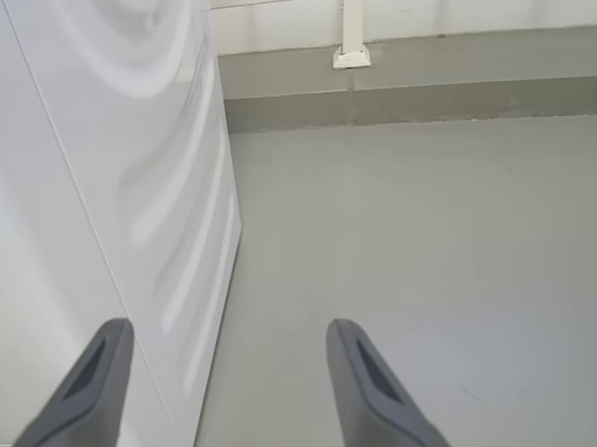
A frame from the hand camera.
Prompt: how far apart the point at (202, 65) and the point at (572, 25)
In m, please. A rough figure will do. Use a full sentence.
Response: The point at (202, 65) and the point at (572, 25) sit about 0.87 metres from each other.

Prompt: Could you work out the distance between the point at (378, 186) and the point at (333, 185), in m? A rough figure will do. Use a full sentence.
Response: The actual distance between the point at (378, 186) and the point at (333, 185) is close to 0.07 metres.

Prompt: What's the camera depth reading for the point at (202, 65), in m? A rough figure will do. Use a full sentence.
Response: The z-distance from the camera to the point at (202, 65) is 0.50 metres.

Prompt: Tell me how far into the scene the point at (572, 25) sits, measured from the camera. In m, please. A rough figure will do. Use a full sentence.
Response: In camera coordinates, the point at (572, 25) has a depth of 1.05 metres.

